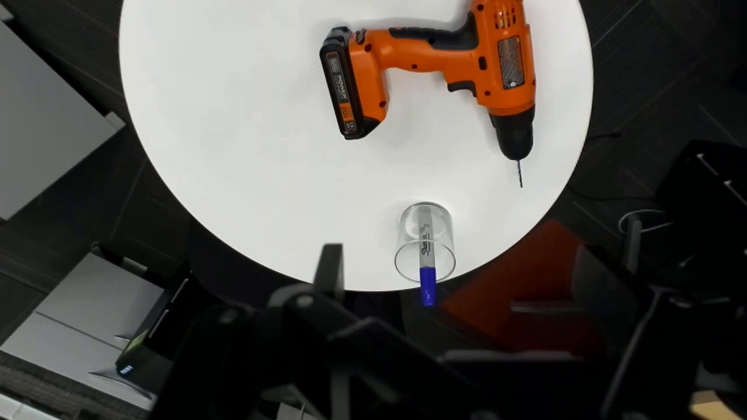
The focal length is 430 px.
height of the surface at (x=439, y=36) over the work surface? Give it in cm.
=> Its height is 4.4 cm.
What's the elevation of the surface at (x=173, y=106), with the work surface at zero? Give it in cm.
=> Its height is 0.0 cm.
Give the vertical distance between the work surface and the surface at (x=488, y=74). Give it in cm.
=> It's 5.1 cm up.
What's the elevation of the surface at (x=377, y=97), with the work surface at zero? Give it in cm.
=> It's 7.1 cm up.
